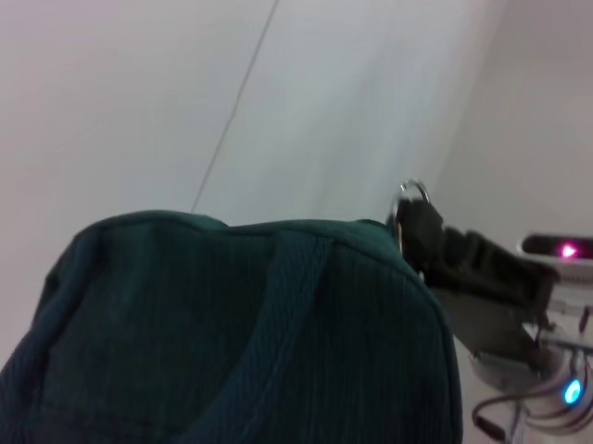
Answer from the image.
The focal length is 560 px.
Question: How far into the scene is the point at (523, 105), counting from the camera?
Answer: 155.9 cm.

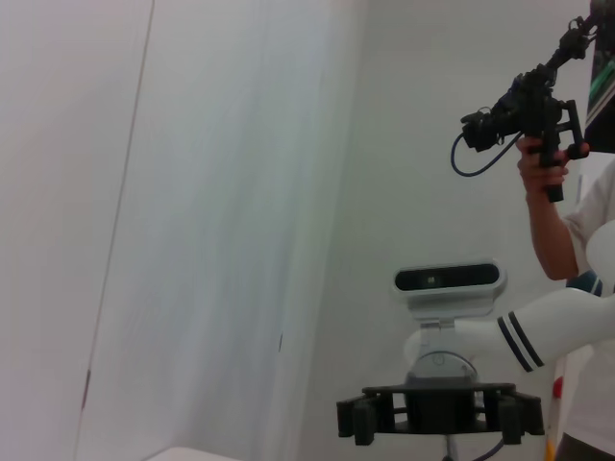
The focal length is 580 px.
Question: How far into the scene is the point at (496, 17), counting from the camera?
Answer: 161.9 cm.

